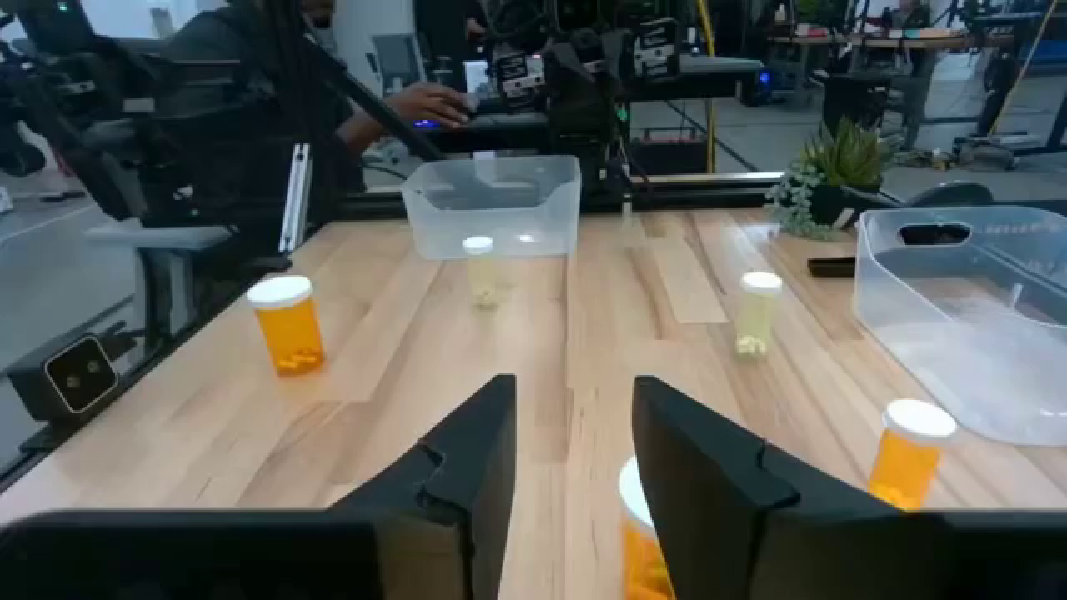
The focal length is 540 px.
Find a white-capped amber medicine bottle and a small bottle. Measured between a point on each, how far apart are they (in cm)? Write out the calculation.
White-capped amber medicine bottle: at (279, 297), depth ≈ 38.6 cm
Small bottle: at (921, 425), depth ≈ 23.9 cm
Gap in the image plane ≈ 35.8 cm
Depth gap = 38.6 − 23.9 = 14.7 cm
Total distance = √(gap in the image plane² + depth gap²) = √(35.8² + 14.7²) = 38.7 cm
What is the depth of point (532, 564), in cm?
26.0
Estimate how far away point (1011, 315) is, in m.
0.43
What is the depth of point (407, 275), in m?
0.57
